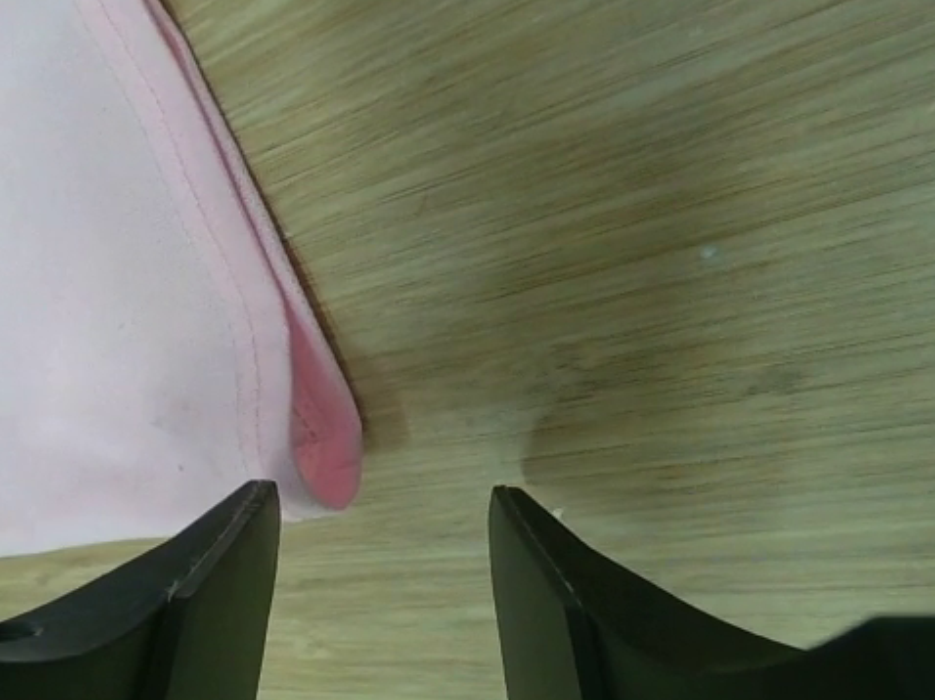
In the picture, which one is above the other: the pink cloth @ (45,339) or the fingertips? The pink cloth @ (45,339).
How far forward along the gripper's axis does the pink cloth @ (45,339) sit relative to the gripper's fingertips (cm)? 6.2 cm.
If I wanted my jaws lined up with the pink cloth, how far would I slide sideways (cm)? 9.0 cm to the left.
